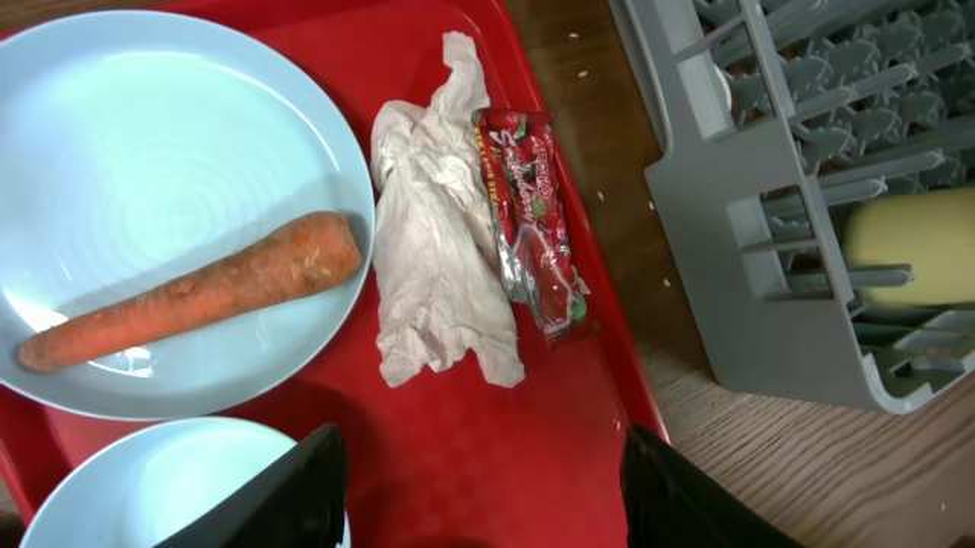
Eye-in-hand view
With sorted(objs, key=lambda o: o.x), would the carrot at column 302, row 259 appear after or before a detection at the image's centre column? before
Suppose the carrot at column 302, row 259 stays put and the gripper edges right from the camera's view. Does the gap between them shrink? no
